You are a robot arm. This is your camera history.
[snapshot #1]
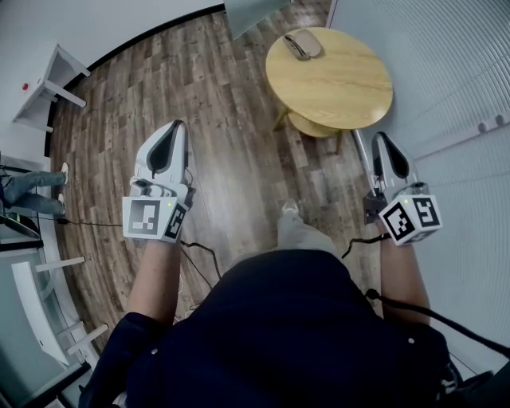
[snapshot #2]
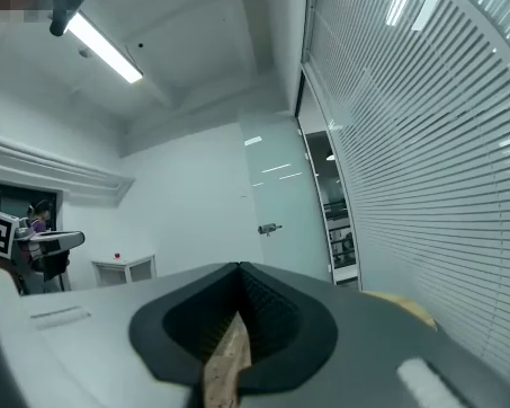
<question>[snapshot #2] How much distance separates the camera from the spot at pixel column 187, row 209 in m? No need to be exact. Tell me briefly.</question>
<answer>The camera is 2.3 m from the spot at pixel column 187, row 209.</answer>
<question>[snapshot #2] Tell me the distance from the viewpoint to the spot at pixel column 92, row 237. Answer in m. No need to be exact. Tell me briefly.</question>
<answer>Maybe 2.0 m.</answer>
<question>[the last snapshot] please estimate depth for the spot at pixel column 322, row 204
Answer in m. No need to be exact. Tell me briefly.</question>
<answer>Around 2.0 m.</answer>
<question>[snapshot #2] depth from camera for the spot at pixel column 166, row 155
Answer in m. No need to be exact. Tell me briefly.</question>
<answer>Its depth is about 2.4 m.</answer>
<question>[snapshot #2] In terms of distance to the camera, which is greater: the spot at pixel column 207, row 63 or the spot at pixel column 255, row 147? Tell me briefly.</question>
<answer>The spot at pixel column 207, row 63, I'd say.</answer>
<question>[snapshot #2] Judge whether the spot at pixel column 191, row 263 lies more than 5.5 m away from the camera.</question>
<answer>no</answer>
